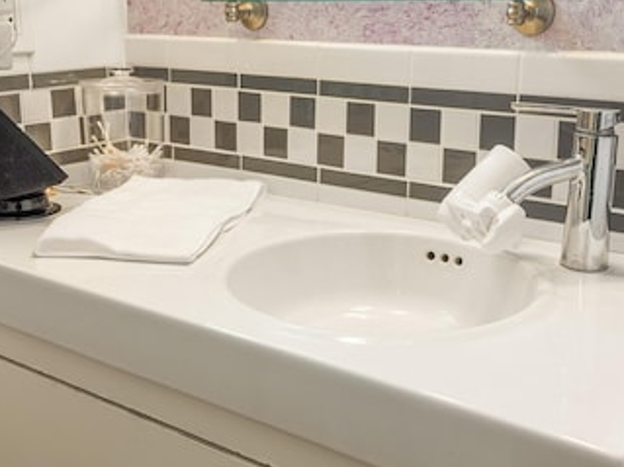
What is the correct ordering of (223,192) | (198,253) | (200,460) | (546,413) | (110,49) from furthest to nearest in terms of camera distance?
(110,49), (223,192), (198,253), (200,460), (546,413)

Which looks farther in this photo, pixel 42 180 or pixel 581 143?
pixel 42 180

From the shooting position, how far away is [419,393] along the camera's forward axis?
614 millimetres

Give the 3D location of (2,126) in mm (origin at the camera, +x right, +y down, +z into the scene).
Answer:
(-415, -145, 1049)

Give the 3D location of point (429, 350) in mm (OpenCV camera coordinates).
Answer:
(100, 99, 684)

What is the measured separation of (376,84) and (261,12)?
0.77 feet

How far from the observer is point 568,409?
59 centimetres

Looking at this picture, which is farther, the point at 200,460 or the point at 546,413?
the point at 200,460

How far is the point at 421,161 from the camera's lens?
1.07m

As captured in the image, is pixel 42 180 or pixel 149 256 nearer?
pixel 149 256

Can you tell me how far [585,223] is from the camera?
870mm

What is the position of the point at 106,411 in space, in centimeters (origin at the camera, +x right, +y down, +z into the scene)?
(-22, 19, 87)

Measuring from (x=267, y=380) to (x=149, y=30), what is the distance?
2.75 ft

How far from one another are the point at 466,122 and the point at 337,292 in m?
0.28

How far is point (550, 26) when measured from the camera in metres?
0.94

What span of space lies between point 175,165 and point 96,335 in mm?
572

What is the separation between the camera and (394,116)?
3.54ft

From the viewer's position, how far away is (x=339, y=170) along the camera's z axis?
3.79ft

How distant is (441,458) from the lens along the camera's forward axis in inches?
24.0

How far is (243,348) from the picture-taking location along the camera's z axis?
711 mm

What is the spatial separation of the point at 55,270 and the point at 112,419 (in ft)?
0.58

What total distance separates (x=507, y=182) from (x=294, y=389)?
367mm

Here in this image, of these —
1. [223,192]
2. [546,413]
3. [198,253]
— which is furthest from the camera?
[223,192]
